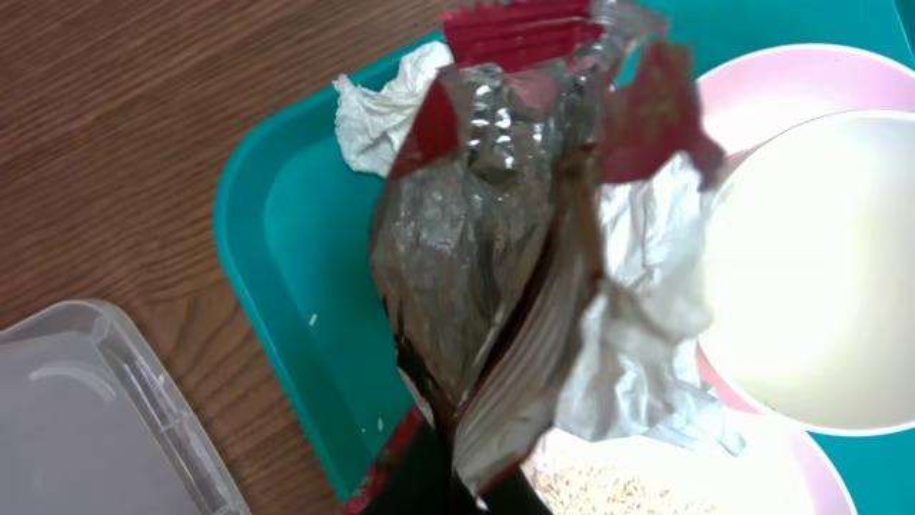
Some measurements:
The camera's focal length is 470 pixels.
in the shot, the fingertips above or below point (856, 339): below
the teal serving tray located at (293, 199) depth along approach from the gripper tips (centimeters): 12
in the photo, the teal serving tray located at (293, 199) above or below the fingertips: above
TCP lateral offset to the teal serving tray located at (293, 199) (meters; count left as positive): +0.07
